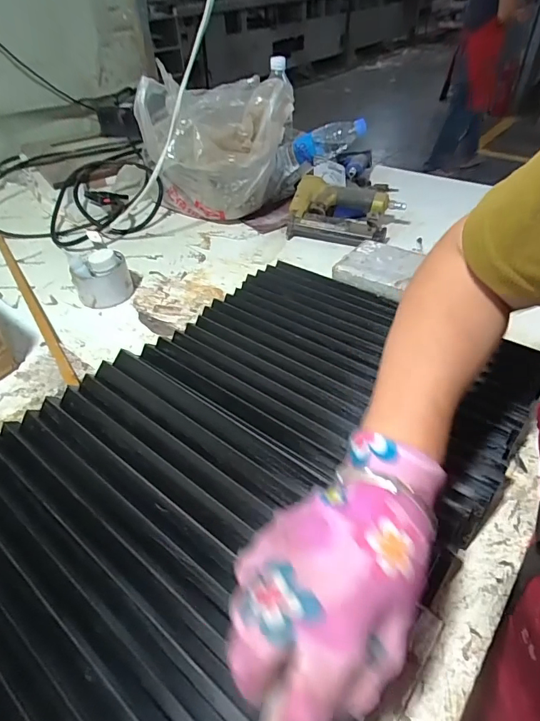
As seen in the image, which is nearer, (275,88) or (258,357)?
(258,357)

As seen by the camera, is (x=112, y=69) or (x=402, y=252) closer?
(x=402, y=252)

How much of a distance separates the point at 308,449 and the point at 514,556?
0.196m

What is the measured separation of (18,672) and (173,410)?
22.9cm

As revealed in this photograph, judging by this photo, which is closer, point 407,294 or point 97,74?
point 407,294

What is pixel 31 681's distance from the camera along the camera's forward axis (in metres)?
0.269

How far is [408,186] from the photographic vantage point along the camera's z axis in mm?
963

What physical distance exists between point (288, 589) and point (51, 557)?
21.1cm

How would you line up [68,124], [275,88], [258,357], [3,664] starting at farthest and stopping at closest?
[68,124] → [275,88] → [258,357] → [3,664]

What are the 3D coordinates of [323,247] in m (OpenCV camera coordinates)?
(0.099, -0.210, 0.807)

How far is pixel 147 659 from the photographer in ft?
0.911

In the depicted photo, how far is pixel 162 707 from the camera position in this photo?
25.9 centimetres

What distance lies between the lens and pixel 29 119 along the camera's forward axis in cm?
115.4

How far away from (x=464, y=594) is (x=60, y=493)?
0.344 meters

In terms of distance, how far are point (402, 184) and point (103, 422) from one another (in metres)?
0.850

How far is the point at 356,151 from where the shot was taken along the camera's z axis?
1.020 metres

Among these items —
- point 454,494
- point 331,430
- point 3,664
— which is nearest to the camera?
point 3,664

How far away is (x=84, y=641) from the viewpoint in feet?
0.939

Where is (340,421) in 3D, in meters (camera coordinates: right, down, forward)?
(0.071, 0.061, 0.432)

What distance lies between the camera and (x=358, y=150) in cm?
101.6

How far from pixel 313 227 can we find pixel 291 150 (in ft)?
1.191

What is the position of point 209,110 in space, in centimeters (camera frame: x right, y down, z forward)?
(-11.0, -45.4, 79.0)

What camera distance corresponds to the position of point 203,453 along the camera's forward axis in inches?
15.63
